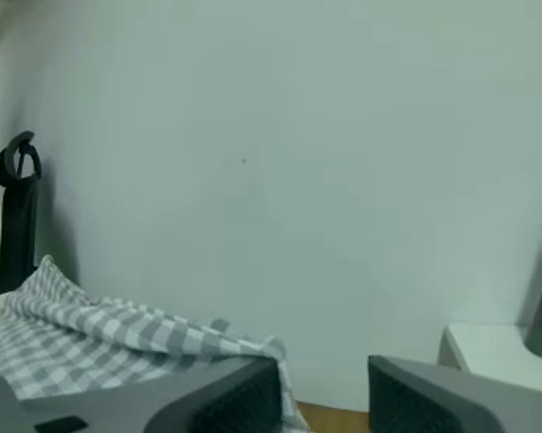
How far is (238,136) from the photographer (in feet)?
1.470

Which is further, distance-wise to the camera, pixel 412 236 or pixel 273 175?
pixel 273 175

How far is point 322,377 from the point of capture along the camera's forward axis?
44.2cm

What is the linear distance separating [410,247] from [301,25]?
0.446 meters

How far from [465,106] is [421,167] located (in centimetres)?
13.1

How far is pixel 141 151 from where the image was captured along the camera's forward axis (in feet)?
1.816

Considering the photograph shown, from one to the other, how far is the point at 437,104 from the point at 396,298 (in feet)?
1.128

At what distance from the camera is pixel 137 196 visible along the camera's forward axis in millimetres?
574

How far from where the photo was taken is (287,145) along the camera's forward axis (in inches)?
16.28

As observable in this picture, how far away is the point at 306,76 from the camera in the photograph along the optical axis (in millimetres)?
386

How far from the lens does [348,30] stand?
1.139 feet

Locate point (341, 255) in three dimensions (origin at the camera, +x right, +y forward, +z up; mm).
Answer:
(122, 399, -69)

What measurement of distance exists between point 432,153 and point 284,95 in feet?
0.892

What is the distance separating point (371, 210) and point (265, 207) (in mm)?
190

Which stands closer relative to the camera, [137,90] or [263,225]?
[263,225]

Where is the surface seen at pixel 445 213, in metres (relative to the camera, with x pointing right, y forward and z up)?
(0.281, 0.320, 0.011)

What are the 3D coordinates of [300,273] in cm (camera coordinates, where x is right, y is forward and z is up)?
(5.3, 43.3, -10.6)

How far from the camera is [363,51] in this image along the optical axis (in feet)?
1.125

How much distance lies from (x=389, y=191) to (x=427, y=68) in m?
0.220

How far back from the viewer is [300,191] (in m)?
0.414

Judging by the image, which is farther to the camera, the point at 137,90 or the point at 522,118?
the point at 137,90
